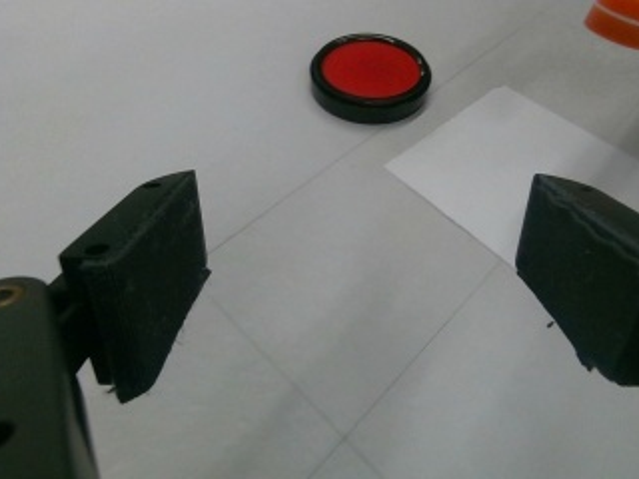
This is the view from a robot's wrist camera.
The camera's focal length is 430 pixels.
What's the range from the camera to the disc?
239 millimeters
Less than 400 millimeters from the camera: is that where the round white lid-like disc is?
Not in frame
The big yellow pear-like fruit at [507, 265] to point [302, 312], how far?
Big yellow pear-like fruit not found
